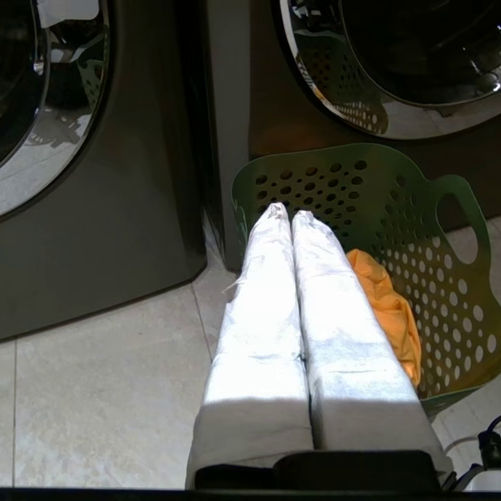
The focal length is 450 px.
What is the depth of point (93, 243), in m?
0.693
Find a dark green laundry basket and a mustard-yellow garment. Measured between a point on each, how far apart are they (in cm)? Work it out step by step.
Dark green laundry basket: pixel (358, 183), depth ~ 72.4 cm
Mustard-yellow garment: pixel (389, 305), depth ~ 66.6 cm
Gap in the image plane ~ 19.2 cm
Depth gap = 72.4 - 66.6 = 5.8 cm
Total distance = sqrt(gap in the image plane**2 + depth gap**2) = sqrt(19.2**2 + 5.8**2) = 20.1 cm
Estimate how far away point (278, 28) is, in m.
0.507
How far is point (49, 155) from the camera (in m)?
0.552
